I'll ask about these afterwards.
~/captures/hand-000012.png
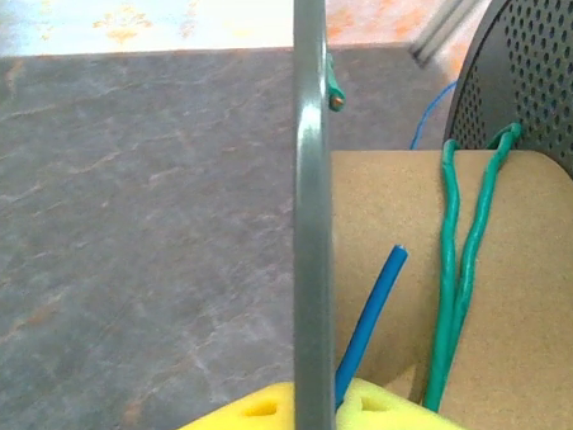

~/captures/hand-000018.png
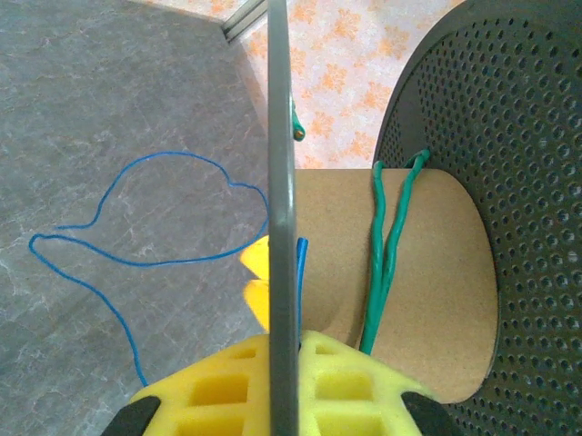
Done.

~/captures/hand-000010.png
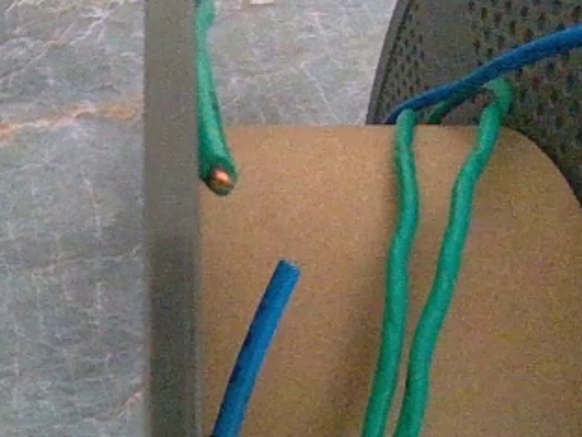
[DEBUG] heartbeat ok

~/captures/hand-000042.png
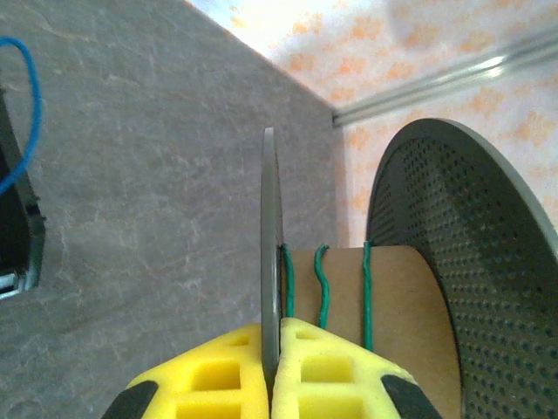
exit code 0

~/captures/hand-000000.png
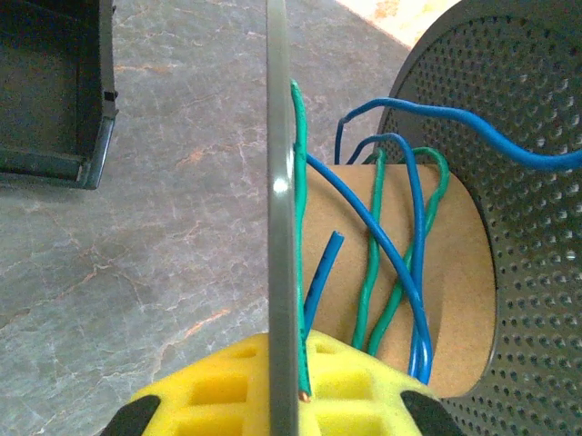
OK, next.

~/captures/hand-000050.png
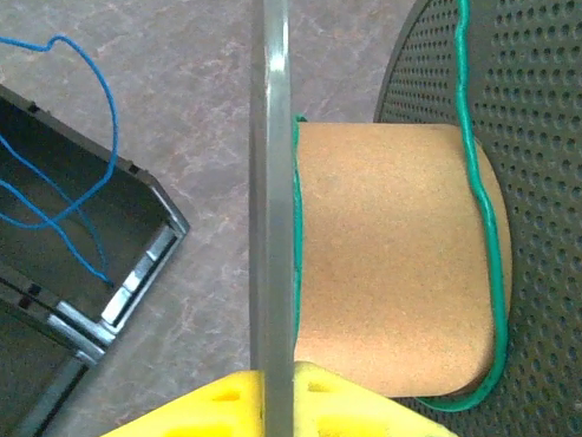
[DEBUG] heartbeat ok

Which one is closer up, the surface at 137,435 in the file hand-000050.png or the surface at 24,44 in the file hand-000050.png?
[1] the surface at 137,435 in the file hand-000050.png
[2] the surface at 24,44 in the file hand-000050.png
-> [1] the surface at 137,435 in the file hand-000050.png
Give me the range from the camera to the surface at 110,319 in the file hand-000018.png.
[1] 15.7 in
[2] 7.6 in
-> [1] 15.7 in
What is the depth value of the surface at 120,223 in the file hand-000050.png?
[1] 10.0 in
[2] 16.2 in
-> [2] 16.2 in
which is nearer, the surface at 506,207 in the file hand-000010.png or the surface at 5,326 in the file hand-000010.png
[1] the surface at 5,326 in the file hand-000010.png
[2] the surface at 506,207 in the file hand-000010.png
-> [2] the surface at 506,207 in the file hand-000010.png
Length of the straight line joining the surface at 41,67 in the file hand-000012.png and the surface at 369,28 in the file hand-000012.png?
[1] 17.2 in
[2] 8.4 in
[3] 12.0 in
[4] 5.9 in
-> [1] 17.2 in
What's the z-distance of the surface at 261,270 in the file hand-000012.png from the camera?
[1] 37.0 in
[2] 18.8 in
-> [2] 18.8 in
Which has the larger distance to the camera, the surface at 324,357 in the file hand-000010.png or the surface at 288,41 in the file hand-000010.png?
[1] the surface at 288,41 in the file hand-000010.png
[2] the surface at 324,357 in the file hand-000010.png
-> [1] the surface at 288,41 in the file hand-000010.png
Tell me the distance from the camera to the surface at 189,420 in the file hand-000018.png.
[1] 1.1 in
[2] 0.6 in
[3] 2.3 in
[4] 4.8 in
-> [3] 2.3 in
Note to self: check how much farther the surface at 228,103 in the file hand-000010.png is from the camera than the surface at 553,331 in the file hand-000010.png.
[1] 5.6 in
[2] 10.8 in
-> [1] 5.6 in
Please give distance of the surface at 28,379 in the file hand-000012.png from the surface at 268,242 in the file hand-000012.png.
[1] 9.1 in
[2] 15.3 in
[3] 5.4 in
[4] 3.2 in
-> [1] 9.1 in
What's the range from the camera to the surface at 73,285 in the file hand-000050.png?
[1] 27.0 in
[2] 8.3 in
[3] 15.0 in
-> [3] 15.0 in
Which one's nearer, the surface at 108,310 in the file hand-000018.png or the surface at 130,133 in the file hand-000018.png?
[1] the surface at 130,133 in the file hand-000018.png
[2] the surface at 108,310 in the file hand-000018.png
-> [2] the surface at 108,310 in the file hand-000018.png
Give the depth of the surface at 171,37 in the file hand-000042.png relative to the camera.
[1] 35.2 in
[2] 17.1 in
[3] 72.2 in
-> [2] 17.1 in
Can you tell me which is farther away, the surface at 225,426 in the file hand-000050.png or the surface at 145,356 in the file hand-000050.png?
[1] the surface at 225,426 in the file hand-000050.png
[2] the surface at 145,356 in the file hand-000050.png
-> [2] the surface at 145,356 in the file hand-000050.png
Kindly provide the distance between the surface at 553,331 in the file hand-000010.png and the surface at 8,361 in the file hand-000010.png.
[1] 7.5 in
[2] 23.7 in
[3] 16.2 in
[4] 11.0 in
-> [1] 7.5 in
